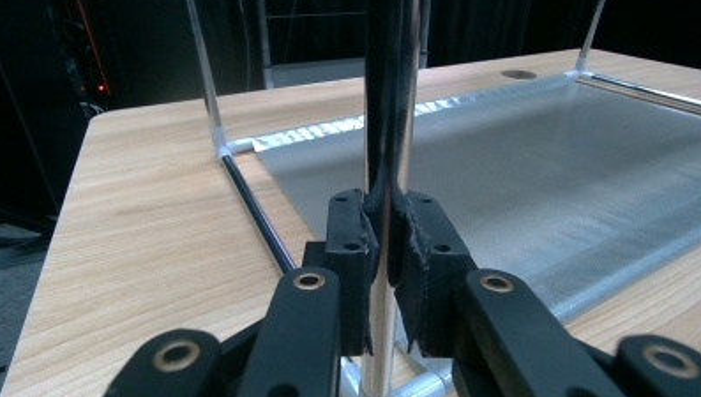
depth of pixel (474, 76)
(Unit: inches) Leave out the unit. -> 22
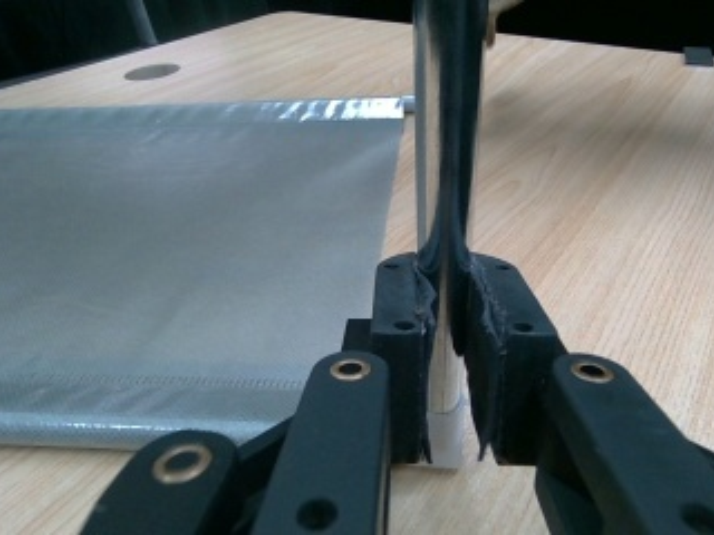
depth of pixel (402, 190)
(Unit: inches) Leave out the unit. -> 10
